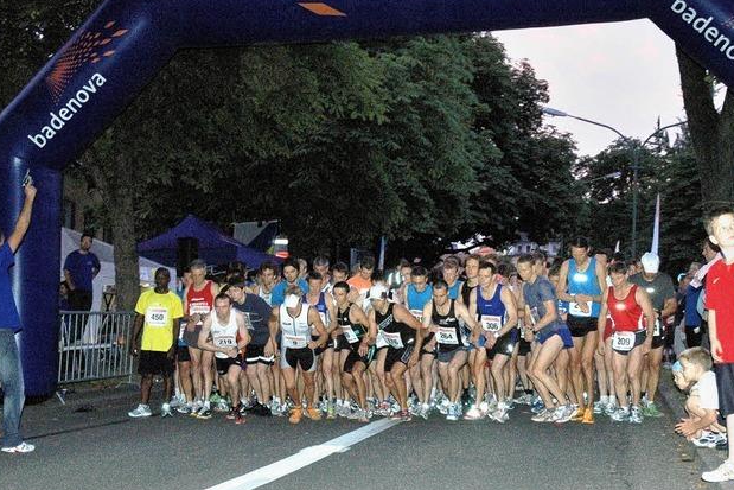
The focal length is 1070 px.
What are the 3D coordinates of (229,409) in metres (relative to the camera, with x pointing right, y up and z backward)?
(-1.67, -2.00, -12.93)

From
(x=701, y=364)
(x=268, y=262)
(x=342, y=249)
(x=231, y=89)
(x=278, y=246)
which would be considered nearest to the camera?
(x=701, y=364)

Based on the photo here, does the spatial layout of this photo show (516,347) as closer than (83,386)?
Yes

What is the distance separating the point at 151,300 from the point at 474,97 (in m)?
18.5

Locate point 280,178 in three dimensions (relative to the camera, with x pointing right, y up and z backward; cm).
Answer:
(-225, 172, -2772)

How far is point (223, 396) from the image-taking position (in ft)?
43.8

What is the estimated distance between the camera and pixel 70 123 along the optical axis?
446 inches

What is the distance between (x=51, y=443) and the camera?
32.4 ft

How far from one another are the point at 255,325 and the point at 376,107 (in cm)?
707

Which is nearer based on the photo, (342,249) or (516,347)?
(516,347)

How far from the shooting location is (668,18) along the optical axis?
10157 millimetres

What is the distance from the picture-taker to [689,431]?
869 centimetres

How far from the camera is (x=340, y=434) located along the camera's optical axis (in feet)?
35.0

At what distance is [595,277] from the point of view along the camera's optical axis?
1262 cm

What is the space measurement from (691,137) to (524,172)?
30401 millimetres

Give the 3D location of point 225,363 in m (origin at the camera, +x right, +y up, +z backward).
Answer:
(-1.64, -1.38, -12.40)

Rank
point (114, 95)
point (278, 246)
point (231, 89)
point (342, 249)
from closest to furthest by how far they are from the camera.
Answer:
1. point (114, 95)
2. point (231, 89)
3. point (278, 246)
4. point (342, 249)

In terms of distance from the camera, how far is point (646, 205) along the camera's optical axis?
64344 millimetres

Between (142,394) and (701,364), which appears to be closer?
(701,364)

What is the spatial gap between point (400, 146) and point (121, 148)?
36.2 feet

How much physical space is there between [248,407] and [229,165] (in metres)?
12.0

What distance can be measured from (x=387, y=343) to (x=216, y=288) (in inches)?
93.5

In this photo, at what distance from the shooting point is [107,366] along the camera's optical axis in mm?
14758
